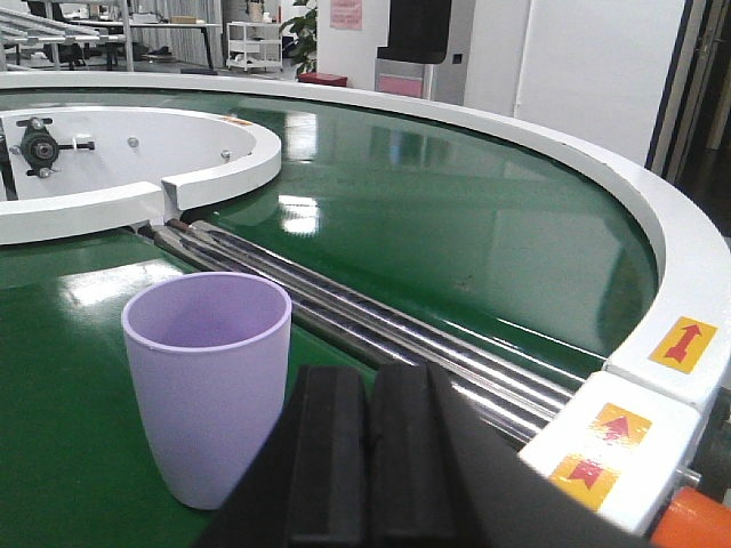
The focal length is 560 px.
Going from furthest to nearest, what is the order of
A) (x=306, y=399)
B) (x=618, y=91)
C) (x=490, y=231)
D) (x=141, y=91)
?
1. (x=618, y=91)
2. (x=141, y=91)
3. (x=490, y=231)
4. (x=306, y=399)

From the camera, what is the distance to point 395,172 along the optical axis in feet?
2.90

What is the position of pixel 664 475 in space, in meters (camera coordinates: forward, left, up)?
(0.267, -0.141, -0.105)

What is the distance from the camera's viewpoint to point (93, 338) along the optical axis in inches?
16.44

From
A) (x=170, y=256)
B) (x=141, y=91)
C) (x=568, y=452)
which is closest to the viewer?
(x=568, y=452)

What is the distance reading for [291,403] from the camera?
10.0cm

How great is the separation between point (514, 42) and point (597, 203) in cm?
268.6

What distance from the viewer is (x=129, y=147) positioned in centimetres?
106.0

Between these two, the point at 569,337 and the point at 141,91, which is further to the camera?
the point at 141,91

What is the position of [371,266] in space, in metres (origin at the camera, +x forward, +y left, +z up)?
(0.561, -0.008, -0.013)

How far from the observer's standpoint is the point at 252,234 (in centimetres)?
62.7

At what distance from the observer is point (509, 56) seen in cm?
321.0

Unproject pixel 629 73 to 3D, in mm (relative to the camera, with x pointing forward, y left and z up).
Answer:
(2885, -1350, 913)

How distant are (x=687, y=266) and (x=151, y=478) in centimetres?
45.5

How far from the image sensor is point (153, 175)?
108.3 centimetres

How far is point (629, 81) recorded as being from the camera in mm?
2896

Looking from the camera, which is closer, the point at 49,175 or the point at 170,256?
the point at 170,256

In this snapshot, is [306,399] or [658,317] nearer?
[306,399]

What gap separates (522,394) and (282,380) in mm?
188

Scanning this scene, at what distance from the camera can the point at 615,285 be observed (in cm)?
54.1

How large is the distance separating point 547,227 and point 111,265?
0.48 meters

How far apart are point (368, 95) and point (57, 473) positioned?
1260mm

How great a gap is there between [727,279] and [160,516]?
18.25 inches
